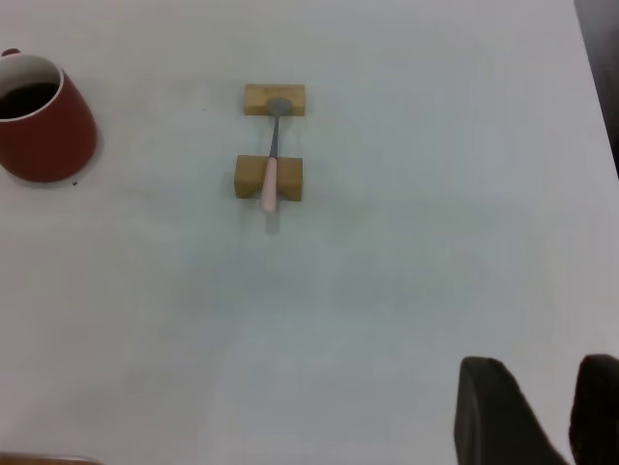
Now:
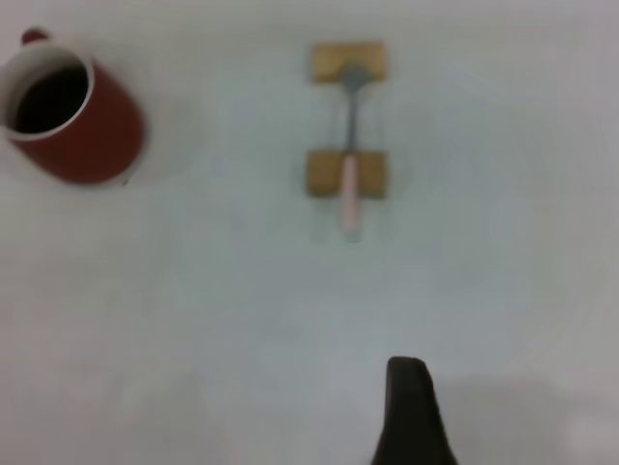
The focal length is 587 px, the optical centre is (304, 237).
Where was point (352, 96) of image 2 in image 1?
[276, 120]
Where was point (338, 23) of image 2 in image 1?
[266, 74]
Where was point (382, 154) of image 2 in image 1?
[300, 160]
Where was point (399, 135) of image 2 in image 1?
[314, 154]
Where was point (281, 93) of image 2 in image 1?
[217, 120]
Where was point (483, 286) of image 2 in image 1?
[381, 265]
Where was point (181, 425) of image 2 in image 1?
[110, 381]
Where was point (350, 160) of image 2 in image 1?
[272, 160]
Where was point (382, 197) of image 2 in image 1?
[299, 199]
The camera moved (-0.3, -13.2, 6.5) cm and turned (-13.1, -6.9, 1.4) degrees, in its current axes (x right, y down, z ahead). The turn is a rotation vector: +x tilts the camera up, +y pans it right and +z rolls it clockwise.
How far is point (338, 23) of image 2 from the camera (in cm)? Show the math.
Match in image 1: (266, 74)
Lens distortion: small
Without the rotation = (266, 74) rotated by (13.1, 6.9, -1.4) degrees = (331, -83)
Shift in y = -83 - 23 = -106 px
Pixels from centre = -83 - 237 = -320 px
Depth = (focal length × move down - pixels from centre × move ahead) / shift = (587 × (-13.2) - (-320) × 6.5) / (-106) = (-7748.4 - (-2080)) / (-106) = -5668.4 / (-106) = 53.5 cm
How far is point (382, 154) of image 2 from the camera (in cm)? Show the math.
Match in image 1: (300, 160)
Lens distortion: small
Without the rotation = (300, 160) rotated by (13.1, 6.9, -1.4) degrees = (369, 15)
Shift in y = 15 - 154 = -139 px
Pixels from centre = 15 - 237 = -222 px
Depth = (focal length × move down - pixels from centre × move ahead) / shift = (587 × (-13.2) - (-222) × 6.5) / (-139) = (-7748.4 - (-1443)) / (-139) = -6305.4 / (-139) = 45.4 cm
